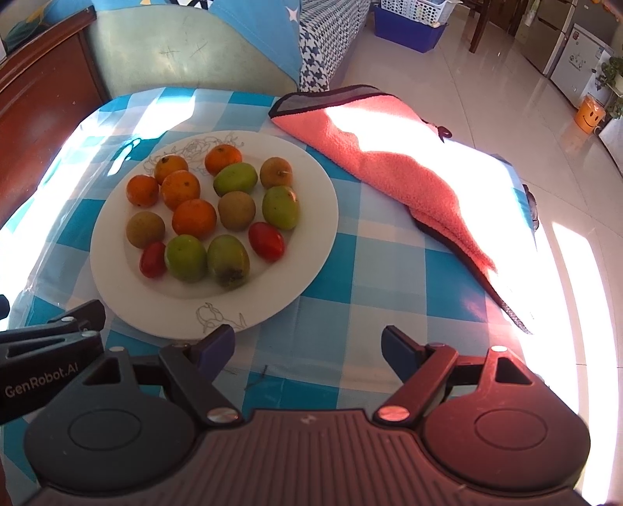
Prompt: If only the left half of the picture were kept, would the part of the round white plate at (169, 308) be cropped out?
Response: no

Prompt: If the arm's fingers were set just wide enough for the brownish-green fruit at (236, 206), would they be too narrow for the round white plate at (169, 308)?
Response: yes

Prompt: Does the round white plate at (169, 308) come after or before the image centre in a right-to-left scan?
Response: after

